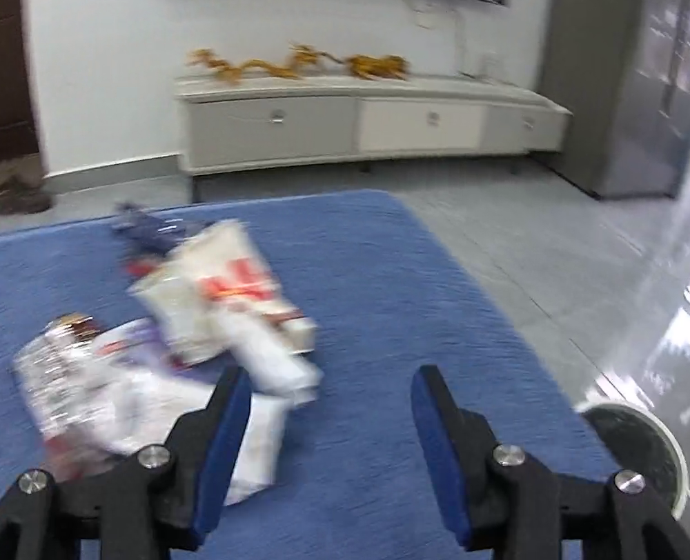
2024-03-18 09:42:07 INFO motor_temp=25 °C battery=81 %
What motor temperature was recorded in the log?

25 °C

Checking: how far is the point at [372, 559] from my camera right now? (in cm) Round it.

20 centimeters

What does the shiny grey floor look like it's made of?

Glossy tile

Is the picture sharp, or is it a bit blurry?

Rather blurry

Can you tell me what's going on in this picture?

A gripper with two black and blue fingers is held over a blue rug or mat with a pile of crumpled bags and wrappers on it, in a room with a low cabinet against the wall.

